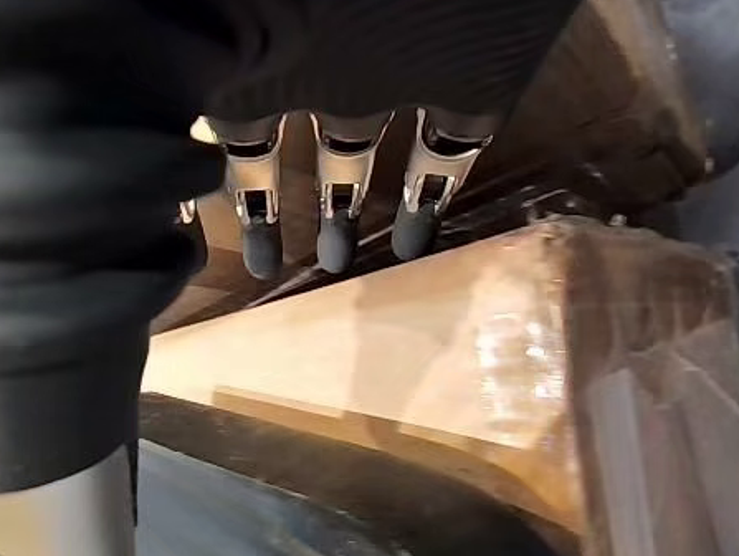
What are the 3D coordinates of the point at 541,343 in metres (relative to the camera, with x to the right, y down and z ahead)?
(0.042, 0.016, 0.132)

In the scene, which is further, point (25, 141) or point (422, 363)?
point (422, 363)

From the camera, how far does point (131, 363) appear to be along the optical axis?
62mm

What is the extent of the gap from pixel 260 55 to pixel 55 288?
1.39 inches

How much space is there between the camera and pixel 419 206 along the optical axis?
155 mm

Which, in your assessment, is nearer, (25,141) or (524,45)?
(25,141)

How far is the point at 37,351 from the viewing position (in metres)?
0.051

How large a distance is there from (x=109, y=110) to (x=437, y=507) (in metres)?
0.087

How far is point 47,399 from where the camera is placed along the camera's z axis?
55 mm

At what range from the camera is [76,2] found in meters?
0.044

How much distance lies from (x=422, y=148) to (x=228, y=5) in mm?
80

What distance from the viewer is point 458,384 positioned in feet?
0.470

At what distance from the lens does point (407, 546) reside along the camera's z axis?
0.087 m

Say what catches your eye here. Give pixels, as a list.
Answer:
- carton (437,353)

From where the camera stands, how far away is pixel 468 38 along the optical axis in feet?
0.249

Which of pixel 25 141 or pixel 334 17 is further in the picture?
pixel 334 17

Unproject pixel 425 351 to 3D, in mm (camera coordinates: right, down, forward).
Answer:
(16, 22, 154)
